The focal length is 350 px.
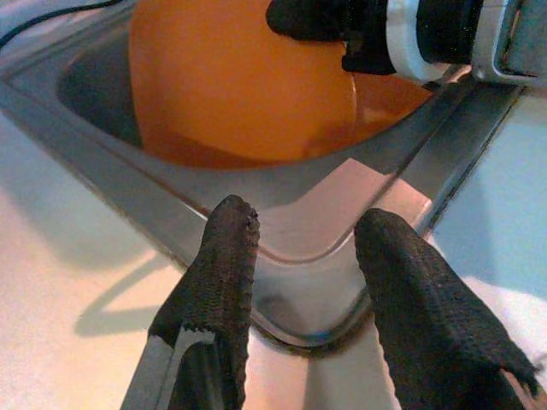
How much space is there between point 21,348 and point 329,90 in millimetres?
209

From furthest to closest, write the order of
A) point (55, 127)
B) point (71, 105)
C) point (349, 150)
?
point (71, 105), point (55, 127), point (349, 150)

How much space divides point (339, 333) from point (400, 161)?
0.081 meters

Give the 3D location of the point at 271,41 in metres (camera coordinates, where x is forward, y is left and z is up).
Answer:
(0.231, 0.004, 0.113)

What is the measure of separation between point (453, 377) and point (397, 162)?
109mm

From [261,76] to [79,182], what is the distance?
0.447ft

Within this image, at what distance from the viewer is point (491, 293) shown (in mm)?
115

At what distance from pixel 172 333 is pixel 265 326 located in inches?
2.20

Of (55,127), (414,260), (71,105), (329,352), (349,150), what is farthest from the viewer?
(71,105)

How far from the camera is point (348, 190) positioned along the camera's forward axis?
14.4 cm

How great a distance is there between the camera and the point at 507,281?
0.383 ft

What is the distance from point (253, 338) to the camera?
11.5 cm

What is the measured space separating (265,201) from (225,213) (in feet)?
0.184

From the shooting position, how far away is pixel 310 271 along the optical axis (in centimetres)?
12.1

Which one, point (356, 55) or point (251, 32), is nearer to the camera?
point (356, 55)

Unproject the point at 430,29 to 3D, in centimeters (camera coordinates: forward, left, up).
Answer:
(14.0, -6.3, 7.4)

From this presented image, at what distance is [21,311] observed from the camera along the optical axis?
0.147 metres

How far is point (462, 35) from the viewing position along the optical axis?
13.6 centimetres

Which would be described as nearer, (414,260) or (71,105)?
(414,260)

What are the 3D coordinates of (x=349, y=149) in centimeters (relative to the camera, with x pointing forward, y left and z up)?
(16.2, -3.4, 2.8)

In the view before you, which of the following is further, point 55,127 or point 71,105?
point 71,105

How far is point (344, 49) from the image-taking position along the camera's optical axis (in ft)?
0.691

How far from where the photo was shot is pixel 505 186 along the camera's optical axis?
0.458 feet
